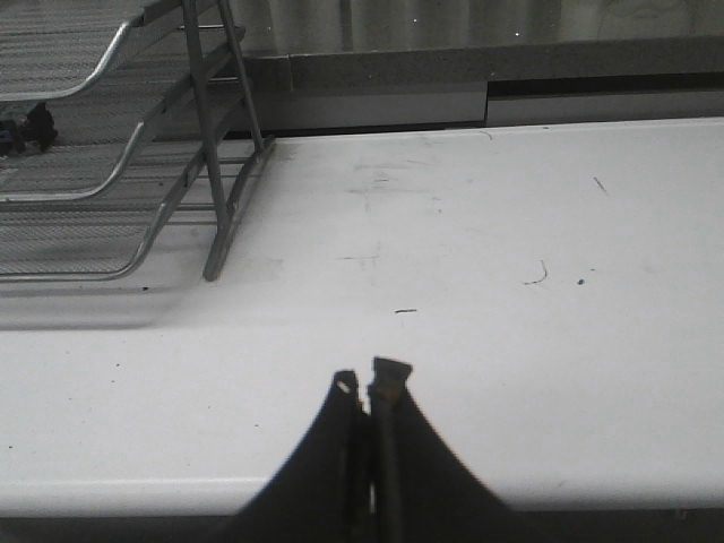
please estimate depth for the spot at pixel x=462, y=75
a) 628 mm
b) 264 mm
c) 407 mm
a)
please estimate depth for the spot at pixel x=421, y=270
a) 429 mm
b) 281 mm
a)
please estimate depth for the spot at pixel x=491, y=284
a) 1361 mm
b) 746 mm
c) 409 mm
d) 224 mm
c)
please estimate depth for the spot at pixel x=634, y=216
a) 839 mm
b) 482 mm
b)
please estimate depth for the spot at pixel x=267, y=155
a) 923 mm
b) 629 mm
b)
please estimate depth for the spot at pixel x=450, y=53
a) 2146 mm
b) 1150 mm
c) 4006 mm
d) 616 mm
d)
